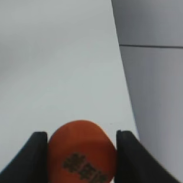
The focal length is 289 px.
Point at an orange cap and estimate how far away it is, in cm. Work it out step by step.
Position in the image: (81, 160)
Opposite edges: (48, 160), (116, 160)
Span in the image = 116 − 48 = 68 px
Physical span ≈ 2.4 cm
Depth = focal length × physical span / span in the image = 289 × 2.4 / 68 = 10.2 cm
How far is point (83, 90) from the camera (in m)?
0.520
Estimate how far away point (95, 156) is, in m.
0.095
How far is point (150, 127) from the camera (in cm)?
66.0
